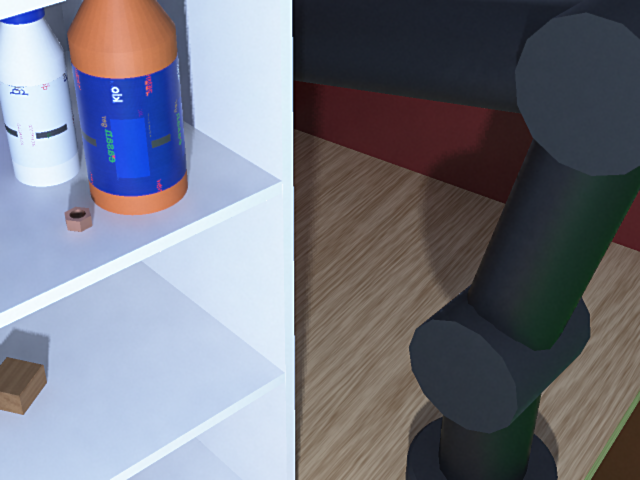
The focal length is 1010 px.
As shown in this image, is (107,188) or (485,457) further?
(485,457)

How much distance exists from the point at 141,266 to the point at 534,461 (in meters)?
0.41

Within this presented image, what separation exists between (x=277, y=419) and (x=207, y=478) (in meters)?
0.15

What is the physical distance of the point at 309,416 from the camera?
41.21 inches

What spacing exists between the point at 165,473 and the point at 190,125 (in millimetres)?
371

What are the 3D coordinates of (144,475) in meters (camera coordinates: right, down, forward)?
(-0.168, 0.225, 0.968)

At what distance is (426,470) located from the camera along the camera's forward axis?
94.3 centimetres

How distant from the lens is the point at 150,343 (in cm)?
84.7

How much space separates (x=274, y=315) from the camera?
795 millimetres

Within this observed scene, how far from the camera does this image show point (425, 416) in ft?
3.44

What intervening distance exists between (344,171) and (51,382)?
71.1 cm

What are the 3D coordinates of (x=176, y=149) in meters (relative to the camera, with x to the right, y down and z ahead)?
(-0.095, -0.060, 0.668)

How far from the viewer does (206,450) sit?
99.4cm

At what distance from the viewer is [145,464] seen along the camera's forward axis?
0.75m

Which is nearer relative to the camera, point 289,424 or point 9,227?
point 9,227

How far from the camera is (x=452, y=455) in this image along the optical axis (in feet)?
2.99

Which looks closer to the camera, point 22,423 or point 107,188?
point 107,188
